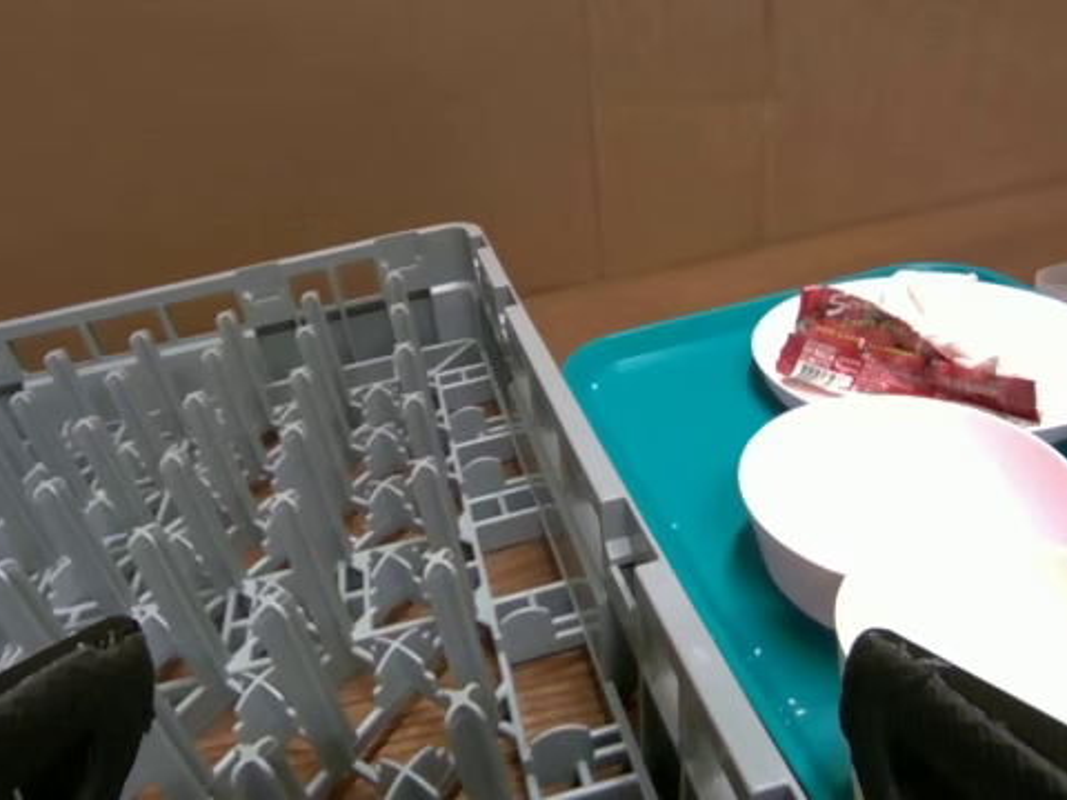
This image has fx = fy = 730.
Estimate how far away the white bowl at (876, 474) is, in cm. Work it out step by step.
Real size ≈ 12.2 cm
Edge pixels: (756, 535), (1047, 445)
Apparent size = sqrt((1047 - 756)^2 + (535 - 445)^2) = 305 px
Depth = focal length * real size / apparent size = 730 * 12.2 / 305 = 29.2 cm
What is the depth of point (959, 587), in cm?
18.7
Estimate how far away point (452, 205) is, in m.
0.575
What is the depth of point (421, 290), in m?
0.499
